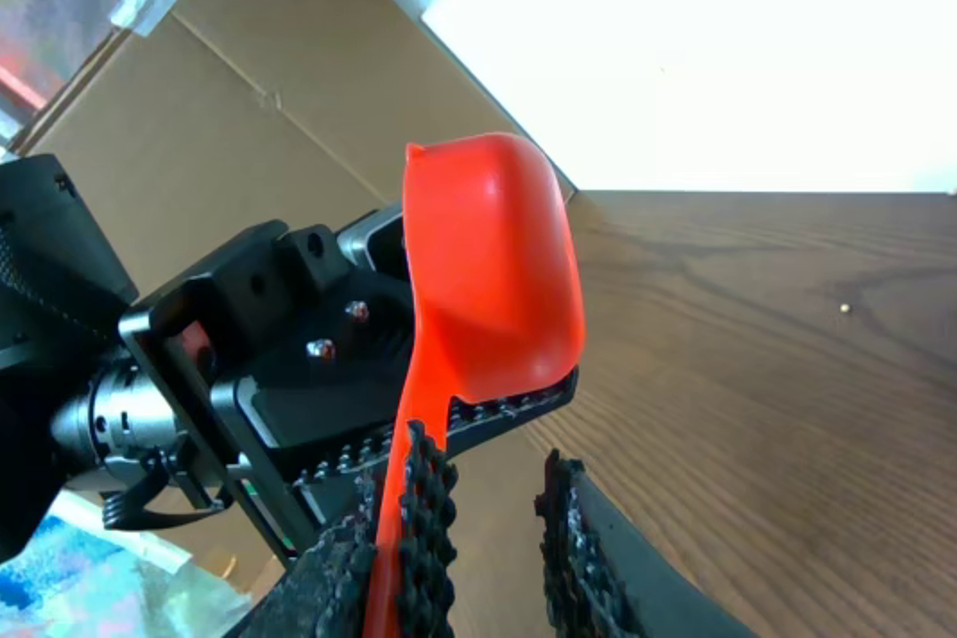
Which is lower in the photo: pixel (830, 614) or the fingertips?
Pixel (830, 614)
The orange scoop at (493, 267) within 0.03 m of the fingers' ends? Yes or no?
No
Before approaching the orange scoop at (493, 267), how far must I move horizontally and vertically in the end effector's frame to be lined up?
Right 0.009 m, up 0.030 m
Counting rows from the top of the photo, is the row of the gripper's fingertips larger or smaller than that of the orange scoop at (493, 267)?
Larger
